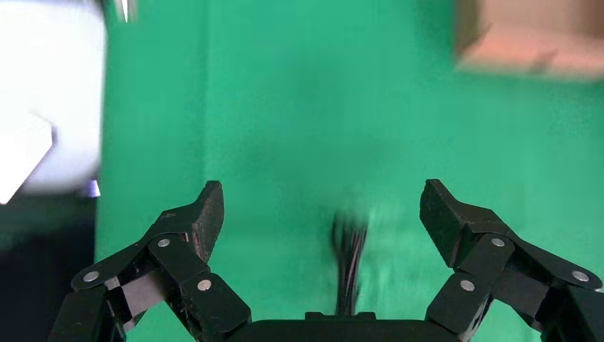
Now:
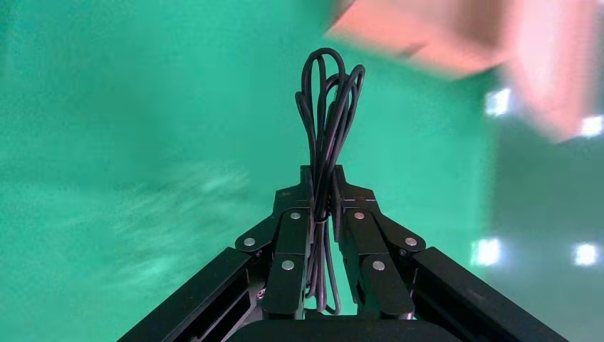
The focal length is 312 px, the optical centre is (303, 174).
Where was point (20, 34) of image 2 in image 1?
[215, 131]
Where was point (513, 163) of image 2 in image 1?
out of view
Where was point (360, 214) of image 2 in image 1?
on the gripper
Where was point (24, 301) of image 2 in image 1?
out of view
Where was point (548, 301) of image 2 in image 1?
out of view
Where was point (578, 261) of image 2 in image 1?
out of view
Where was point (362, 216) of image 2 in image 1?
on the gripper
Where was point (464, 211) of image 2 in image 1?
out of view
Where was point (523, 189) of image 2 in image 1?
out of view
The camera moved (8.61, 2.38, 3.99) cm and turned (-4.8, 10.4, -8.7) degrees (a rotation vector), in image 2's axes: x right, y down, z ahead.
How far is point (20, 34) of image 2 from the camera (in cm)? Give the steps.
Same point in image 1: (215, 131)
Lens distortion: small
Without the rotation = (215, 131) rotated by (4.8, -10.4, 8.7) degrees = (158, 81)
Disparity in x = 158 - 20 = 138 px
Pixels from centre = 158 - 303 = -145 px
Depth = (focal length * move right - pixels from centre * move ahead) / disparity = (312 * 8.61 - (-145) * 3.99) / 138 = (2686.32 - (-578.55)) / 138 = 3264.87 / 138 = 23.7 cm
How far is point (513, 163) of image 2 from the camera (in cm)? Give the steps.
Same point in image 1: out of view, so can't triangulate
Depth ~ 38.4 cm
